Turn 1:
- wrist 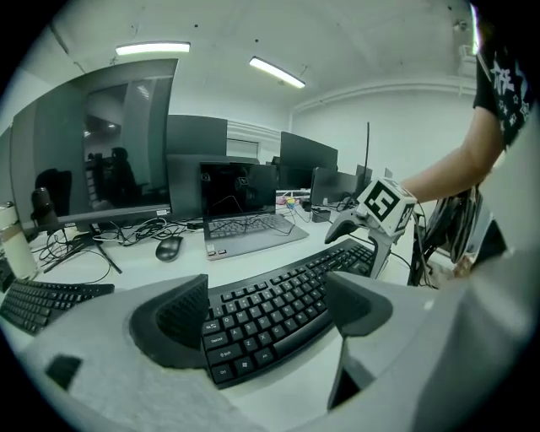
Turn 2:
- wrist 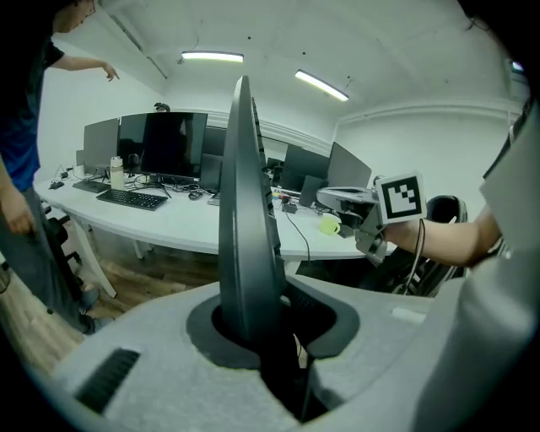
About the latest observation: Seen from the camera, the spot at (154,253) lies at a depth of 104.0 centimeters.
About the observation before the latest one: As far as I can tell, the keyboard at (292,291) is 18.9 centimeters from the camera.
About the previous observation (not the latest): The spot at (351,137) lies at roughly 212.6 centimeters from the camera.
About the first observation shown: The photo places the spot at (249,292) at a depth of 18.1 centimeters.
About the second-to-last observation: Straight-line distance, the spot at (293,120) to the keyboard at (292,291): 426.4 centimeters.
